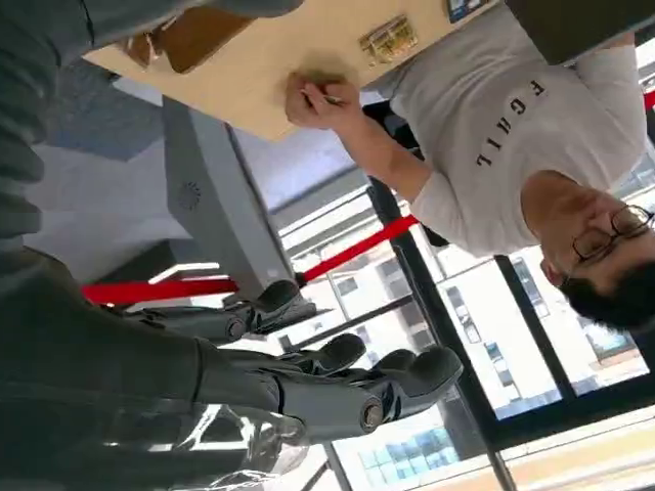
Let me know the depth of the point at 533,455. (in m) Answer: 3.500 meters
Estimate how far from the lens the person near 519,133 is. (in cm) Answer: 87.3 centimeters
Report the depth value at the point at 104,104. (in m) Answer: 1.676 meters
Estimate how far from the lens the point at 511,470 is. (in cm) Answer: 355.1 centimeters
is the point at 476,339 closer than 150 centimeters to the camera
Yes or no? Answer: no
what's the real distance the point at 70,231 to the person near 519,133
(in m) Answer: 2.503 meters
